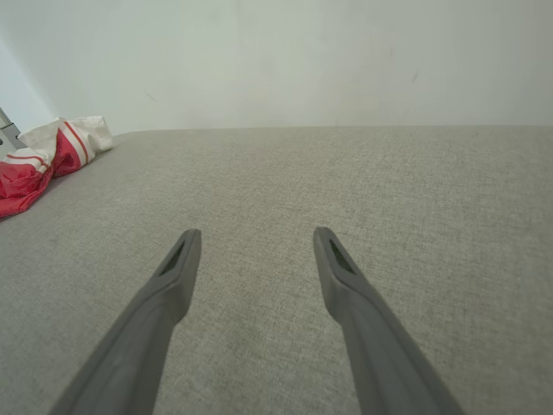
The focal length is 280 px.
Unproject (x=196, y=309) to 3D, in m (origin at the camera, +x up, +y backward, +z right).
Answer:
(-0.053, -0.141, -0.041)

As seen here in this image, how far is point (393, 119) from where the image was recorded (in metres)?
0.456

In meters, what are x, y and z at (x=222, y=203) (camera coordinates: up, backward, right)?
(0.003, -0.213, -0.041)

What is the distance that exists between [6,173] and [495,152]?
499 mm

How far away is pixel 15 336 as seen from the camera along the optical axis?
0.513ft

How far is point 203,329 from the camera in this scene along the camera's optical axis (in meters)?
0.131

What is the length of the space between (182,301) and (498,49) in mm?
459

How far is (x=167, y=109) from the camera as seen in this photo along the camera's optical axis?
2.236 ft

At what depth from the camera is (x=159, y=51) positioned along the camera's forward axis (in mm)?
598

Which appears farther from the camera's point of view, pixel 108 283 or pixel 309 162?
pixel 309 162

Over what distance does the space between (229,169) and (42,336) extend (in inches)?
7.18

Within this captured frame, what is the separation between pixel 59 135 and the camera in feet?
1.163

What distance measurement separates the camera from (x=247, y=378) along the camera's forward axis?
0.110 metres

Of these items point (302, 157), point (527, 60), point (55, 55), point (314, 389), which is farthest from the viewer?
point (55, 55)

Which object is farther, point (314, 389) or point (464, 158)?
point (464, 158)

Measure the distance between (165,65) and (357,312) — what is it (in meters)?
0.681

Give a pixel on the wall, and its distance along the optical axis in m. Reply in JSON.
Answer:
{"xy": [301, 57], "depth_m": 0.470}

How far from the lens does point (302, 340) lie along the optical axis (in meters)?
0.117
